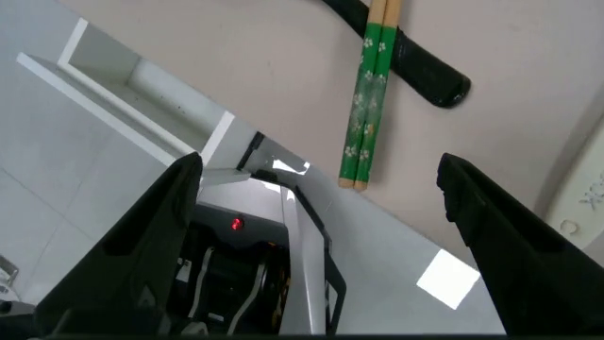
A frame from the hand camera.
Input: Which one's nearer, the spot at [396, 33] or the spot at [511, 313]?
Output: the spot at [511, 313]
Input: Which is nearer to us in this shot, the spot at [172, 124] or the chopsticks at pixel [365, 93]?
Output: the chopsticks at pixel [365, 93]
Input: Tell which is farther away: the spot at [206, 198] or the spot at [61, 233].
Output: the spot at [61, 233]
Input: what's the real distance the chopsticks at pixel [365, 93] to the spot at [392, 57]
Output: approximately 3.2 cm
